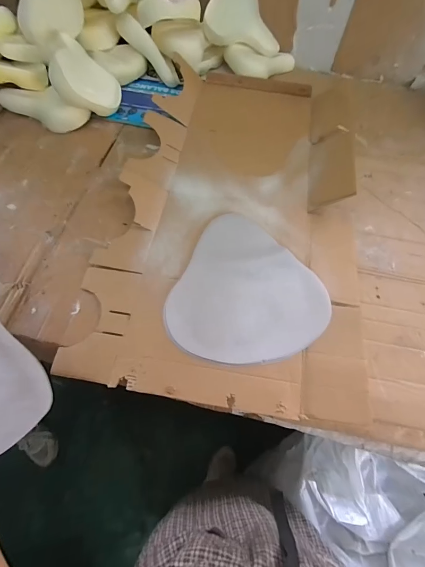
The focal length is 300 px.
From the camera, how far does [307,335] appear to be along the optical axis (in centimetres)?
60.4

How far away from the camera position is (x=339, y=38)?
965 millimetres

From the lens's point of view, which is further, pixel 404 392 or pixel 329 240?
pixel 329 240

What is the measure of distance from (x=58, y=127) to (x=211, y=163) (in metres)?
0.47

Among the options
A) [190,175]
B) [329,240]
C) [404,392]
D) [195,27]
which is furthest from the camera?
[195,27]

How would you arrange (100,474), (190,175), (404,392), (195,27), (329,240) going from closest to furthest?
(404,392)
(329,240)
(190,175)
(195,27)
(100,474)

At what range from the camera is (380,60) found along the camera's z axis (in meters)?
0.97

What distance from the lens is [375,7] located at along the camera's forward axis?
2.930 ft

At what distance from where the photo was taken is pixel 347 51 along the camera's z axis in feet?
3.24

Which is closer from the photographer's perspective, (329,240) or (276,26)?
(329,240)

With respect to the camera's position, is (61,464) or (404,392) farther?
(61,464)

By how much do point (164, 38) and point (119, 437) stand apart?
54.31 inches

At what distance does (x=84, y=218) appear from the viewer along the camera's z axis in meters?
0.73

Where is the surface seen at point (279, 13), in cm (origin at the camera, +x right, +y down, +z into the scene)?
(22.2, -89.4, 96.4)

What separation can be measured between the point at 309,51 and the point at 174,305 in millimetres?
1023

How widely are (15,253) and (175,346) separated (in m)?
0.42

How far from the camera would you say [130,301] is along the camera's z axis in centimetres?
64.0

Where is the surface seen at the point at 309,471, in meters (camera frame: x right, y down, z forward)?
(0.217, 0.418, 0.671)

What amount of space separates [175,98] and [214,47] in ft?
0.95

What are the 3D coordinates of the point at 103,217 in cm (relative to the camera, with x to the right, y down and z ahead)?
(-26.5, -16.3, 73.0)

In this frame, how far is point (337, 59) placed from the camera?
100.7 centimetres

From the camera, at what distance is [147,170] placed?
29.69 inches

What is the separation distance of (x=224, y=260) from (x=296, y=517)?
540 millimetres
